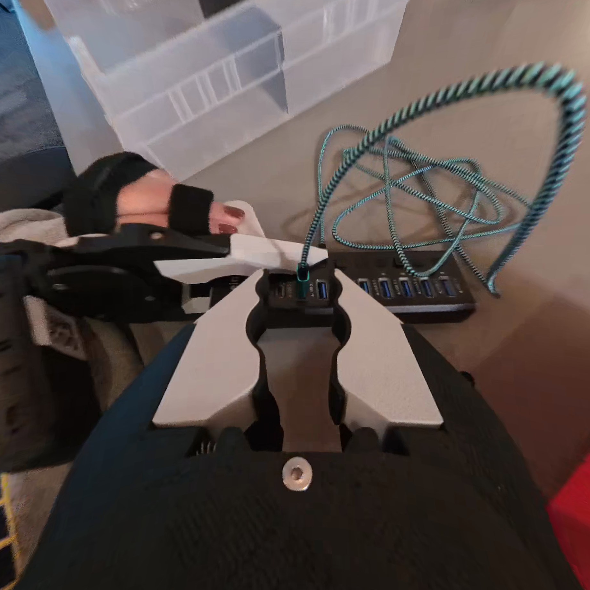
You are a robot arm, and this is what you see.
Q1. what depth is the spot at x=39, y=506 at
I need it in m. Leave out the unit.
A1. 0.173

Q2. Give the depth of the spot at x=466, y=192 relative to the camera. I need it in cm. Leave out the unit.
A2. 22.0

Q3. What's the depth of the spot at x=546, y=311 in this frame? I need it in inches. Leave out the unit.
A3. 7.2

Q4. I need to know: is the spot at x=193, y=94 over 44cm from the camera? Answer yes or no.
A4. no

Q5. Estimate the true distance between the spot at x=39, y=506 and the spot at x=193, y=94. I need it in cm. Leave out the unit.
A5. 30.9

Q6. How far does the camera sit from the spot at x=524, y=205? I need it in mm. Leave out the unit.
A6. 210

